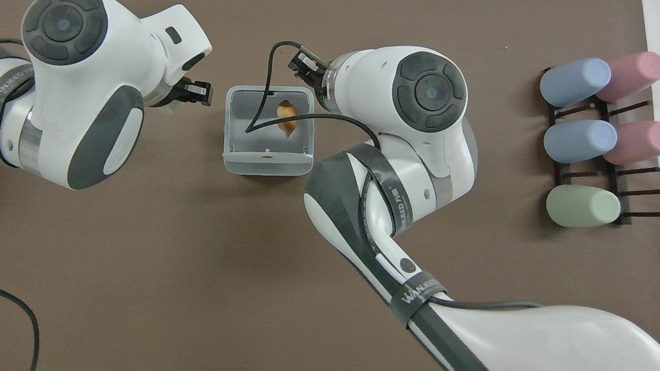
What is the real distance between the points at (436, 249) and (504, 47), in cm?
43.0
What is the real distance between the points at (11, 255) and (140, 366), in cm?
31.7
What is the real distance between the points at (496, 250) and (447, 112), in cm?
58.3
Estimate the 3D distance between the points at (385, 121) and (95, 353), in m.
0.722
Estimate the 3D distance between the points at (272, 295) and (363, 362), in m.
0.205
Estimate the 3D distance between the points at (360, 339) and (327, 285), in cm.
11.1
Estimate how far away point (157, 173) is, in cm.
86.5
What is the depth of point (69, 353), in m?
0.813
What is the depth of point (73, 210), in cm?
84.9
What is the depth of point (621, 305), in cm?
84.8
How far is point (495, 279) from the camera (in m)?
0.850
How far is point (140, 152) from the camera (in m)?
0.876
